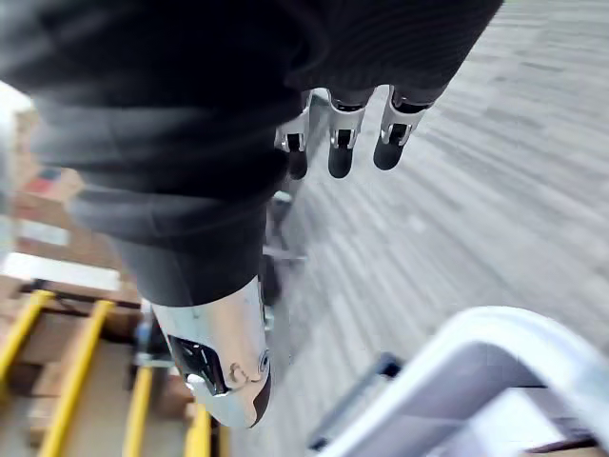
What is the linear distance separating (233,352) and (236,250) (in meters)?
0.048

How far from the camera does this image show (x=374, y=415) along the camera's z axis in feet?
0.846

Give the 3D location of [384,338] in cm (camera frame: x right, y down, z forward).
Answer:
(28.0, 32.2, 92.7)

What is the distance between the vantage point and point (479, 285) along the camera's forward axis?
0.710 m

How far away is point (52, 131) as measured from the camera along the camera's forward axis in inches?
1.96

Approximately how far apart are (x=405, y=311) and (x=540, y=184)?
46.6 centimetres

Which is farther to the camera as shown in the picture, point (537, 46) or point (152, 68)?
point (537, 46)

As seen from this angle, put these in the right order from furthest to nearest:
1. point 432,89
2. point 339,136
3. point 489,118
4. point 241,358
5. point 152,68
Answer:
point 489,118 → point 339,136 → point 241,358 → point 432,89 → point 152,68

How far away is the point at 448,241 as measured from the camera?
2.654ft

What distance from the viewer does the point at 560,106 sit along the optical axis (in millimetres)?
648

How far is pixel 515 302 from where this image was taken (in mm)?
634

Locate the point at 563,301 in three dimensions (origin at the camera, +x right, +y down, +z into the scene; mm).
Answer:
(515, 123, 557)

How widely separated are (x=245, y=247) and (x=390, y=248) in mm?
978

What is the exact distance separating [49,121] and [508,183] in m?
0.871

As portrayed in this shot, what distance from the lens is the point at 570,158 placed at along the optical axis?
1.991 ft

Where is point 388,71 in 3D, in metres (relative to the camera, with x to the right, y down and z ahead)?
(0.020, -0.037, 0.065)

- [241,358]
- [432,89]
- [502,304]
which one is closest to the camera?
[432,89]

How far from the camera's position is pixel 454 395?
8.67 inches

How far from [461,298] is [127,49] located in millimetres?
850

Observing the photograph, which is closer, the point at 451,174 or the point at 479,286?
the point at 479,286

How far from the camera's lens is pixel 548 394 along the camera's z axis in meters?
0.166

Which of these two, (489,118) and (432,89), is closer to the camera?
(432,89)

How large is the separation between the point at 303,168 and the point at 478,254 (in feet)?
2.387
